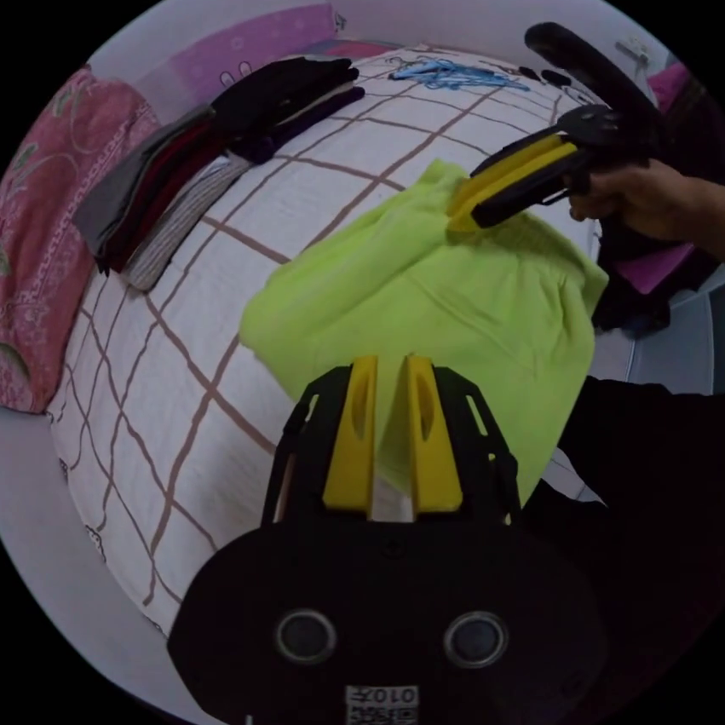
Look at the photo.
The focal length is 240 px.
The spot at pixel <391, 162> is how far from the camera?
314 mm.
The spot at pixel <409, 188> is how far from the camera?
271 mm.
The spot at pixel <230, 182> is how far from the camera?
362 mm.
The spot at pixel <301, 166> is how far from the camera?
345 mm.
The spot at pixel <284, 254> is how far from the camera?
302 mm.
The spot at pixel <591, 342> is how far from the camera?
159 mm.
